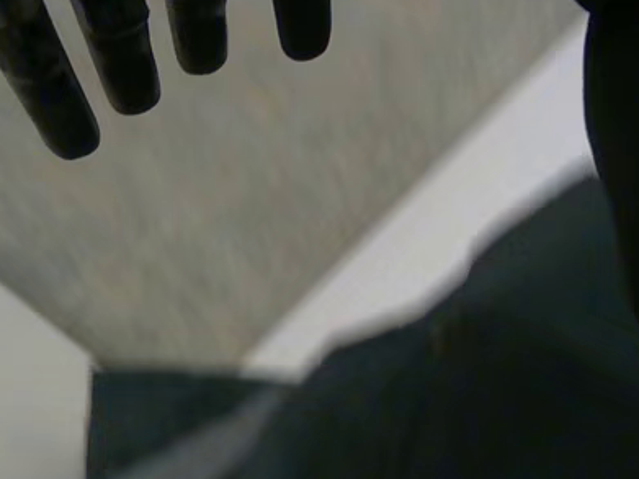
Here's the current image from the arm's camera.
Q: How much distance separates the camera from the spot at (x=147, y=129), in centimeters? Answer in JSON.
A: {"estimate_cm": 52.9}
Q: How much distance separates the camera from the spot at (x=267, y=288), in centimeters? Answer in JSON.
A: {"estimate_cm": 57.4}
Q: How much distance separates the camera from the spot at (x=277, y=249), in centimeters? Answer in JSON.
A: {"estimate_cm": 56.9}
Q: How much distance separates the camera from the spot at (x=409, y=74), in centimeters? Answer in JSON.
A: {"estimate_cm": 56.5}
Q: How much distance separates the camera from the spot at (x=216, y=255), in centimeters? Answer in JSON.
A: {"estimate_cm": 56.0}
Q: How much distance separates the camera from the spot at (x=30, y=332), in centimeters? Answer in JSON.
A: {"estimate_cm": 49.4}
